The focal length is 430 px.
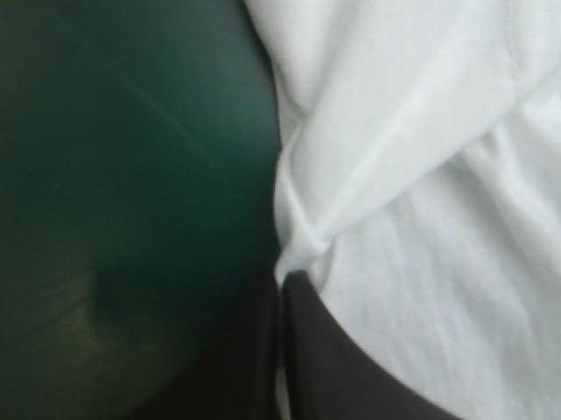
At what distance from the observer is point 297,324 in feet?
0.290

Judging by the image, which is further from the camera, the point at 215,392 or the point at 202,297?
the point at 202,297

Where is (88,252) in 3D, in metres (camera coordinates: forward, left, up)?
(0.131, 0.057, -0.019)

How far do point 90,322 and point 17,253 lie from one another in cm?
3.0

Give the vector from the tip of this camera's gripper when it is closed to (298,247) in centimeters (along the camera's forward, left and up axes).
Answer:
(0.7, -0.5, 1.4)

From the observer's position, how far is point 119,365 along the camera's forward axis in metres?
0.133

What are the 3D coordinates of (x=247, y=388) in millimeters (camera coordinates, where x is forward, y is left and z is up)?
(66, 4, -30)

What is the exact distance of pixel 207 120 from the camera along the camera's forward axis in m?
0.131

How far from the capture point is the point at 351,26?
5.11 inches

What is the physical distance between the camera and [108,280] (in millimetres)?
132

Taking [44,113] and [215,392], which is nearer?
[215,392]

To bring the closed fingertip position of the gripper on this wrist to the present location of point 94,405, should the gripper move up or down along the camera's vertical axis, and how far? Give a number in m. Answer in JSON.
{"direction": "down", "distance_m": 0.035}

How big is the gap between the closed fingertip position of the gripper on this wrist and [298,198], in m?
0.030

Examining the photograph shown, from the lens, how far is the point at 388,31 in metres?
0.131

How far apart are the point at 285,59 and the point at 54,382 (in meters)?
0.119

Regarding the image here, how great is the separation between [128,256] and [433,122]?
10.2 cm

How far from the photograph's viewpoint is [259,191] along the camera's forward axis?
13.3 centimetres

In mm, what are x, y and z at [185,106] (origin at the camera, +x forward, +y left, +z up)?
(130, 27, 25)

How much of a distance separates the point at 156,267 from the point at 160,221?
14 mm

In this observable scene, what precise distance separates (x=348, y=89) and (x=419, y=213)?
47 mm

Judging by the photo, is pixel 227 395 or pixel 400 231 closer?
pixel 227 395

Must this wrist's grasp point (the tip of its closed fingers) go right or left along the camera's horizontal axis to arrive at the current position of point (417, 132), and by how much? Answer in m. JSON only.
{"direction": "right", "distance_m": 0.042}

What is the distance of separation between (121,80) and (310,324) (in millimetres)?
89

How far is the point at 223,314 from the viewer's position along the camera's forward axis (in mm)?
134

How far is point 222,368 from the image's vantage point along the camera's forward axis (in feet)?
0.238
